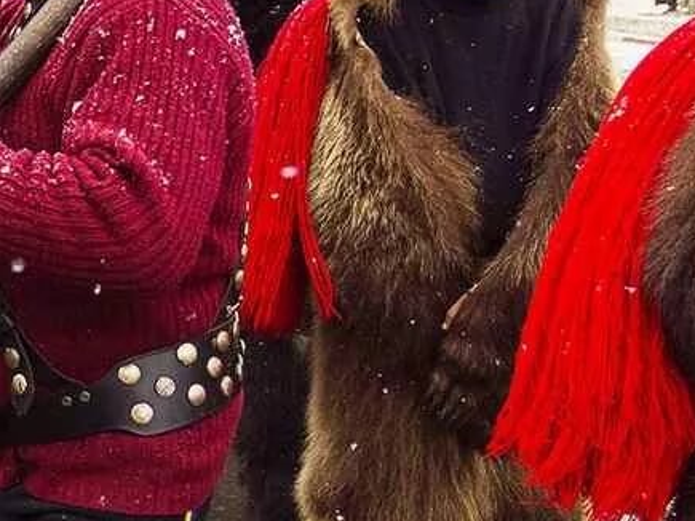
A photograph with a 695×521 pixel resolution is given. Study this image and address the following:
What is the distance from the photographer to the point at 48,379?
204cm

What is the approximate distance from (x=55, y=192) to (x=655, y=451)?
1.09 metres

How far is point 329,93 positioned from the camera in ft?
9.96

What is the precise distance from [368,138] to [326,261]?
1.08 feet

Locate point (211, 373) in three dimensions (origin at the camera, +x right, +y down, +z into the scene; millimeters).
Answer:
(-246, 200, 2184)

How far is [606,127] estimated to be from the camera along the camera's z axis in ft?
7.47

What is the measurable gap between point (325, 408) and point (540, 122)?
2.91 ft

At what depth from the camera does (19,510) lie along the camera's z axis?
2130mm

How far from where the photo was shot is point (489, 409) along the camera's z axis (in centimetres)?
296

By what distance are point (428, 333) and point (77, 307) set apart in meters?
1.18

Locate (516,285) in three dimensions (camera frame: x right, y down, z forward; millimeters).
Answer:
(346, 50, 2886)

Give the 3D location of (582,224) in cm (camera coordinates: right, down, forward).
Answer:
(37, -7, 224)

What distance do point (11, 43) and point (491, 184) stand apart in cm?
148

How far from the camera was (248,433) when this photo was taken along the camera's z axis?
14.2 ft

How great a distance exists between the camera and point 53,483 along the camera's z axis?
81.3 inches

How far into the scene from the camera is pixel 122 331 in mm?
2050

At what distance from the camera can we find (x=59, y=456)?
6.76 feet

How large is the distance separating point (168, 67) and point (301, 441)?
252 cm
